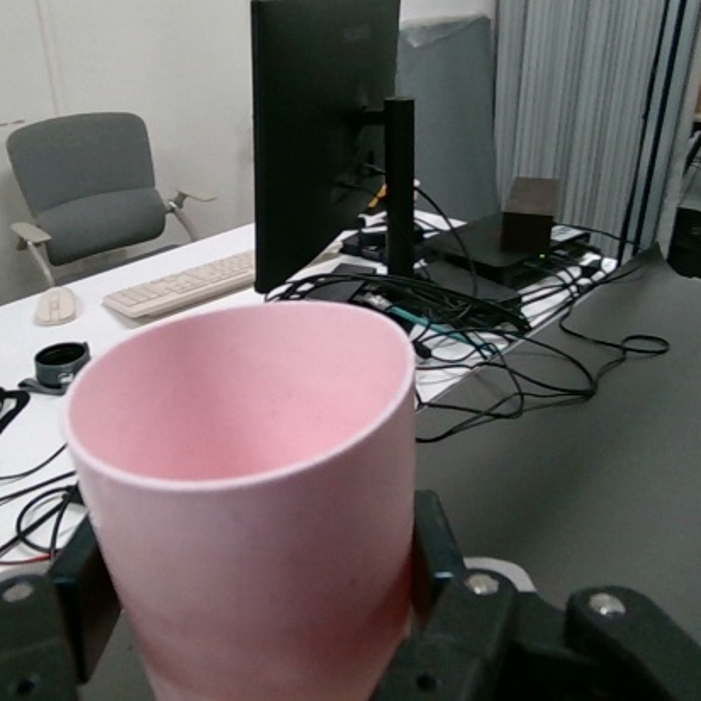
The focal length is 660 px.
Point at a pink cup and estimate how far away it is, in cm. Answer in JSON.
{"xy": [241, 437], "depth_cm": 16.2}
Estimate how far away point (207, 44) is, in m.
2.44
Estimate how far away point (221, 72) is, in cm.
251.3
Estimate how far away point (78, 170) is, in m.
2.04
